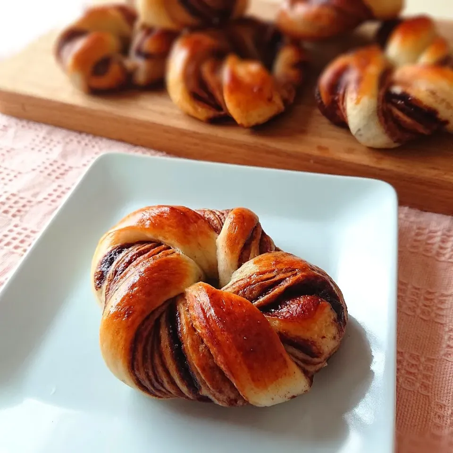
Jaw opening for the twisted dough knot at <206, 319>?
10 centimeters
